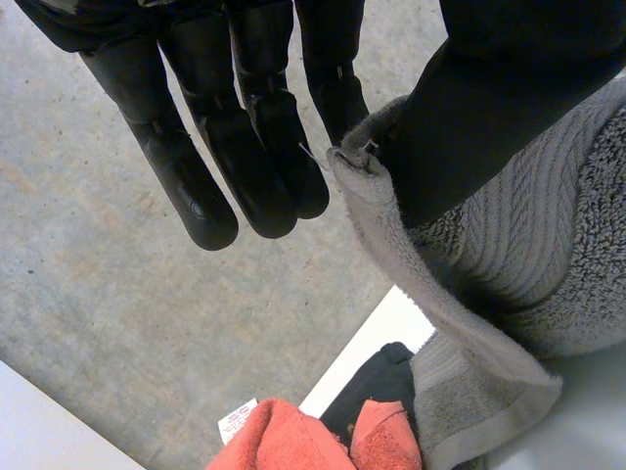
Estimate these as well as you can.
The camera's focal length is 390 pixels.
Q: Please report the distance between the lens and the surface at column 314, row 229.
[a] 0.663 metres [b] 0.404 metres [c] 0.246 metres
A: a
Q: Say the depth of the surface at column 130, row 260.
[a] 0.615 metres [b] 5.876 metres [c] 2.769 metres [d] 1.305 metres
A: a
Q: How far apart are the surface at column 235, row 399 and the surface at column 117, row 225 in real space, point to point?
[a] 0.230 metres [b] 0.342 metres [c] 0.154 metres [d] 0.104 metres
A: b
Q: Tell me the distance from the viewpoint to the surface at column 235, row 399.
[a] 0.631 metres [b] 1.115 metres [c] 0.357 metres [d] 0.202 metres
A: a
